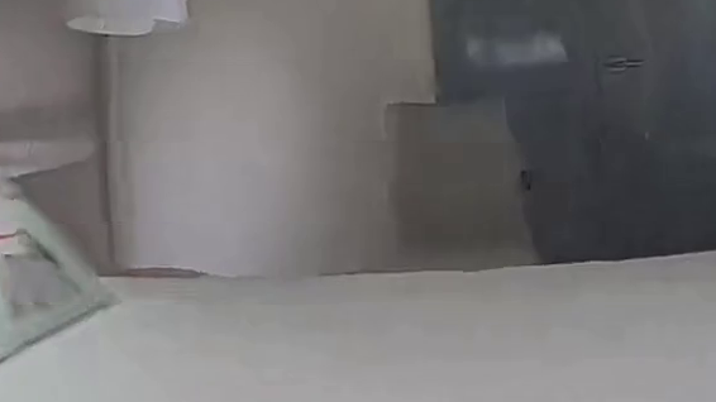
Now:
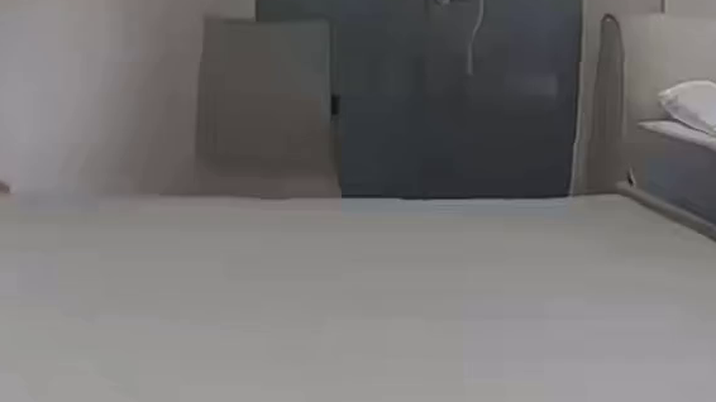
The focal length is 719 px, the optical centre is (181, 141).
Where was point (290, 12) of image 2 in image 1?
[468, 93]
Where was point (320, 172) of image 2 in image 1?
[518, 245]
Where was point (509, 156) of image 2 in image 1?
[691, 218]
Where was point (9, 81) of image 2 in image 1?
[198, 180]
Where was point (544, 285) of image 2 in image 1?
out of view
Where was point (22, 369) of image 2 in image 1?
out of view
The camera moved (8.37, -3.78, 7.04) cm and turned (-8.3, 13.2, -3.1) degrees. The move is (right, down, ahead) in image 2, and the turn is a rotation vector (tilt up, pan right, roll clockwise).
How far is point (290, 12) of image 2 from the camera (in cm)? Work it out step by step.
Match in image 1: (468, 93)
Lens distortion: too large to triangulate
Depth by eye ~ 281.2 cm
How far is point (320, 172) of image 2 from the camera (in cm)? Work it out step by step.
Match in image 1: (518, 245)
Lens distortion: too large to triangulate
Depth by eye ~ 192.7 cm
